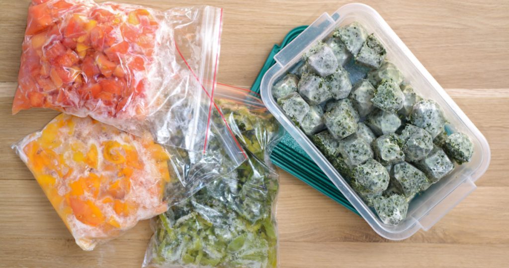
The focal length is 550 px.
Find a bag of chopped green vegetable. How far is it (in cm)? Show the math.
Pixel: (227, 200)
Edges: (198, 266), (267, 111)
Size in pixels = sqrt((267 - 198)**2 + (266 - 111)**2) = 170 px
True size ~ 17.0 cm
Depth = focal length * true size / size in pixels = 550 * 17.0 / 170 = 55.0 cm
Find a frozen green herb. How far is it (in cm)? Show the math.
Pixel: (415, 142)
Edges: (408, 124), (421, 159)
Size in pixels = sqrt((421 - 408)**2 + (159 - 124)**2) = 37 px
True size ~ 3.5 cm
Depth = focal length * true size / size in pixels = 550 * 3.5 / 37 = 52.0 cm
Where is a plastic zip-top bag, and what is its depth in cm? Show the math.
Pixel: (96, 177)
Edges: (21, 140), (166, 208)
Size in pixels = sqrt((166 - 21)**2 + (208 - 140)**2) = 160 px
True size ~ 15.6 cm
Depth = focal length * true size / size in pixels = 550 * 15.6 / 160 = 53.6 cm
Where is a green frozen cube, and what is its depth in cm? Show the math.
Pixel: (341, 119)
Edges: (341, 100), (342, 138)
Size in pixels = sqrt((342 - 341)**2 + (138 - 100)**2) = 38 px
True size ~ 3.6 cm
Depth = focal length * true size / size in pixels = 550 * 3.6 / 38 = 52.1 cm
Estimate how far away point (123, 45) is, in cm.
50.1
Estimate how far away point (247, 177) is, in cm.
56.0
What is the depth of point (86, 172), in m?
0.53
